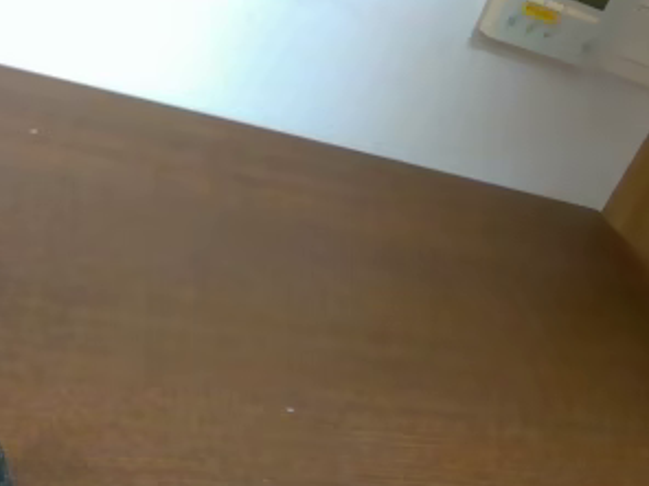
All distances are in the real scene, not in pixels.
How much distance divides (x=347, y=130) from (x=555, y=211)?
0.242m

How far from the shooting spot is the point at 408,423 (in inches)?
15.07

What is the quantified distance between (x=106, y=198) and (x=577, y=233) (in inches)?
18.30

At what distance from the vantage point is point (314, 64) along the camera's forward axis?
62.1 centimetres

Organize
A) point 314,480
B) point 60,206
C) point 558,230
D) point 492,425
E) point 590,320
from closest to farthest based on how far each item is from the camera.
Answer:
point 314,480 → point 492,425 → point 60,206 → point 590,320 → point 558,230

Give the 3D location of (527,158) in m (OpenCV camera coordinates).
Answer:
(0.211, -0.087, 0.724)

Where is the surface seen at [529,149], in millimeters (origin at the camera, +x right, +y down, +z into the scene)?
(211, -96, 717)

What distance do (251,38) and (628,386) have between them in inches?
15.82

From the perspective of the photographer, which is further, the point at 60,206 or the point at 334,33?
the point at 334,33

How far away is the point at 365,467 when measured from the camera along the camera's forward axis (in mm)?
346

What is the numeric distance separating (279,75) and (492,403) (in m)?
0.342

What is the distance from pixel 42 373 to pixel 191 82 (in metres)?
0.344

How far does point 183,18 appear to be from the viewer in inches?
22.70

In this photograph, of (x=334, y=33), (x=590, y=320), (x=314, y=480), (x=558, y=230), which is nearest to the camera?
(x=314, y=480)

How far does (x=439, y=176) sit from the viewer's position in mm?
699

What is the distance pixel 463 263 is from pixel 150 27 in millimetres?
315

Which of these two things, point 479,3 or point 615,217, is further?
point 615,217

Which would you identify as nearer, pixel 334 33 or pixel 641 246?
pixel 334 33

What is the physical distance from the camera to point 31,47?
0.566 m

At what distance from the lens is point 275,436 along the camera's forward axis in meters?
0.343

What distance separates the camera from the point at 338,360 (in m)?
0.406

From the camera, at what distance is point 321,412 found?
366mm

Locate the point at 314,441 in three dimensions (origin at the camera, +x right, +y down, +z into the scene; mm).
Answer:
(-4, 96, 349)
